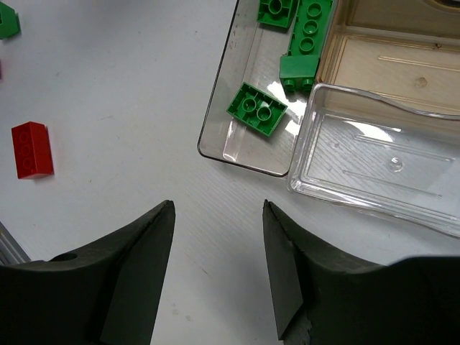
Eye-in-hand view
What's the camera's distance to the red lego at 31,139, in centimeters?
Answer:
32.9 cm
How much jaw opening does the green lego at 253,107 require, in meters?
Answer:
0.033 m
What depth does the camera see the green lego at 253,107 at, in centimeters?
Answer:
26.5 cm
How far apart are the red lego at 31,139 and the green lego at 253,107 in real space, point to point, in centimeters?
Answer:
26.6 cm
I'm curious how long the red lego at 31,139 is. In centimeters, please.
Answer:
6.7 cm
